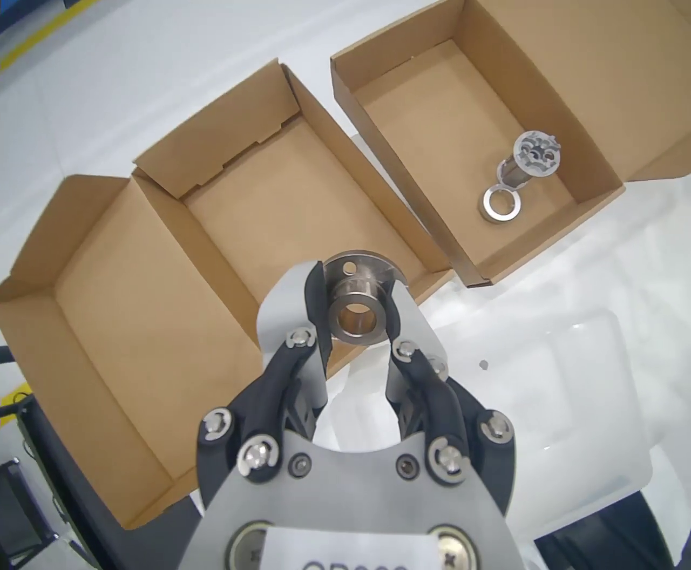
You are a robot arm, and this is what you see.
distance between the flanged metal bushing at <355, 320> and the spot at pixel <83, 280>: 14.4 in
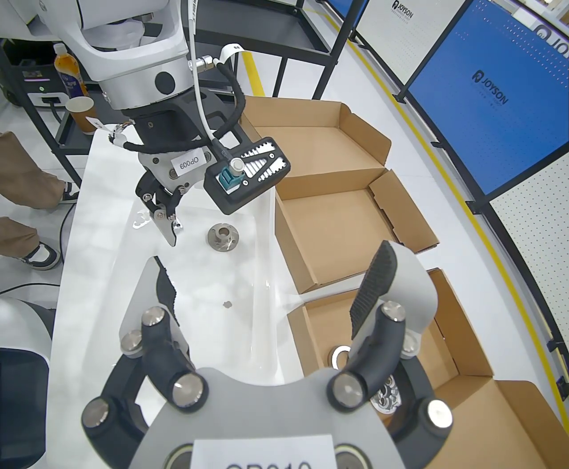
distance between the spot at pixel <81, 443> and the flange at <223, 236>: 12.5 in
